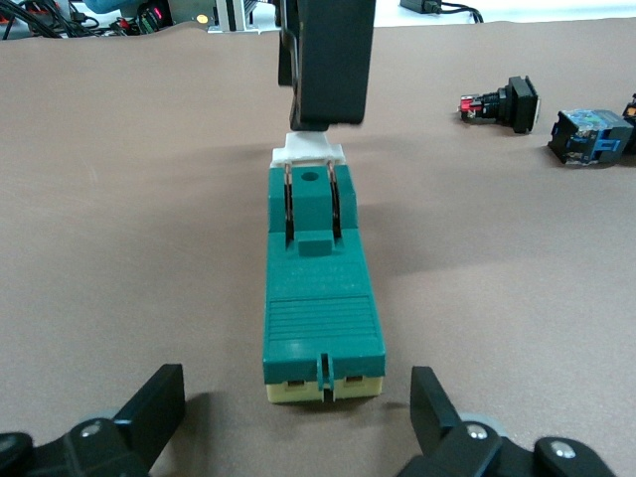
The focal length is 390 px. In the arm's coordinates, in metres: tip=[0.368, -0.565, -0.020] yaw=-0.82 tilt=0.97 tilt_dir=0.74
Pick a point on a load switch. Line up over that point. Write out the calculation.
Load switch: pixel (320, 298)
Spot straight below the gripper: (296, 388)
Error right in the image ≈ 0.010 m
Error up in the image ≈ 0.014 m
Image right, in the arm's axes = (cos(yaw), sin(yaw)) = (cos(-0.82), sin(-0.82)) = (0.682, -0.731)
Image up, in the arm's axes = (-sin(yaw), cos(yaw)) = (0.731, 0.682)
Move = error right × image right + error up × image up = 0.010 × (0.682, -0.731) + 0.014 × (0.731, 0.682) = (0.017, 0.002) m
Goal = tip + move = (0.368, -0.565) + (0.017, 0.002) = (0.385, -0.563) m
Distance to move = √(0.017² + 0.002²) = 0.017 m
Lined up before the move (within 0.02 m)? 0.017 < 0.02, so yes
